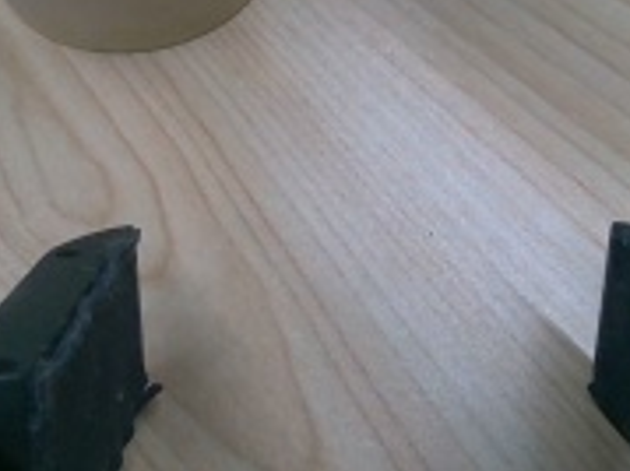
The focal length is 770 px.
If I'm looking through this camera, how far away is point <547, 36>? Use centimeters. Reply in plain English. Point <547, 36> appears at a camera distance of 13.9cm.
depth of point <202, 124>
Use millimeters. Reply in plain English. Point <202, 124> lies at roughly 129mm from the camera.
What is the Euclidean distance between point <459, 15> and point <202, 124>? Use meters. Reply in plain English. The distance separating point <459, 15> and point <202, 124> is roughly 0.052m.
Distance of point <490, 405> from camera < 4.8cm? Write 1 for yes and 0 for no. 0
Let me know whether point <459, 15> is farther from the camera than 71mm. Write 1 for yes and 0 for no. 1
